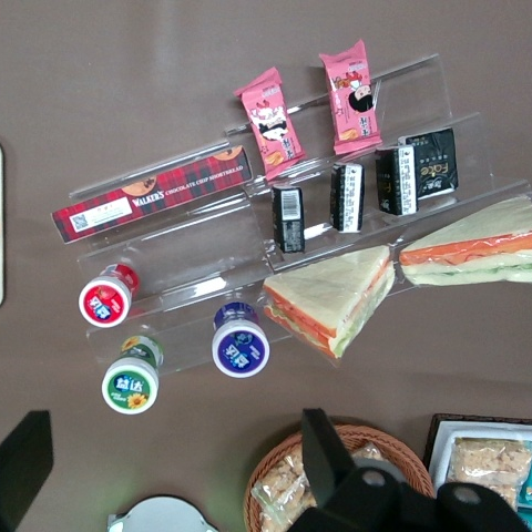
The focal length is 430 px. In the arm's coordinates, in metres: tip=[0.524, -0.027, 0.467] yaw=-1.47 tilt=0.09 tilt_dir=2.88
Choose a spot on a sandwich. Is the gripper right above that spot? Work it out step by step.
Sandwich: pixel (482, 249)
Where the gripper would land: (212, 234)
Error right in the image ≈ 0.262 m
Error up in the image ≈ 0.009 m (measured in the arm's xy plane; from this camera angle, the point appears below the landing spot)
Image right, in the arm's axes = (cos(yaw), sin(yaw)) = (cos(-1.47), sin(-1.47)) = (0.101, -0.995)
Image up, in the arm's axes = (-sin(yaw), cos(yaw)) = (0.995, 0.101)
Move = error right × image right + error up × image up = 0.262 × (0.101, -0.995) + 0.009 × (0.995, 0.101) = (0.035, -0.260) m
New position = tip + move = (0.524, -0.027) + (0.035, -0.260) = (0.559, -0.287) m
Length of the move = √(0.035² + (-0.260)²) = 0.262 m
Lined up (within 0.02 m)? 0.262 ≥ 0.02, so no
